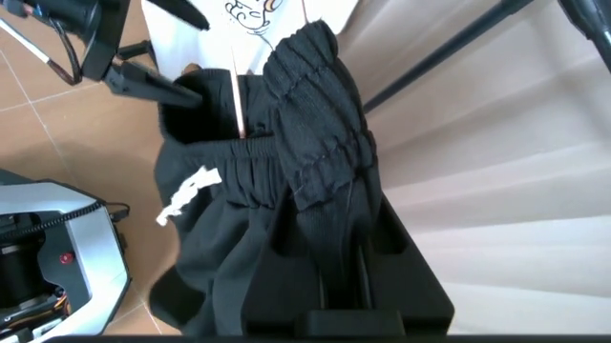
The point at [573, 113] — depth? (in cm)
approximately 55 cm
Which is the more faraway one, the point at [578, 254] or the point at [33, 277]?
the point at [33, 277]
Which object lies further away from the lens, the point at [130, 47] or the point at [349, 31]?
the point at [130, 47]
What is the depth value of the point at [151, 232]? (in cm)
approximately 114 cm
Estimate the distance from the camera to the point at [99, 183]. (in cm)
approximately 110 cm
